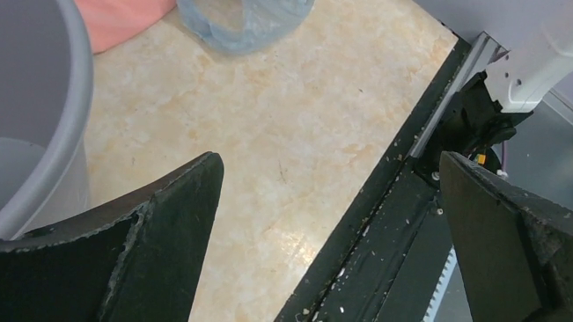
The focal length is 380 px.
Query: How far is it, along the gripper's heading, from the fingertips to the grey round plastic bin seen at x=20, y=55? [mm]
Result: 120 mm
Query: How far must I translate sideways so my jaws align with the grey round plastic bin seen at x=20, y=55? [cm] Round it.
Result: 22 cm left
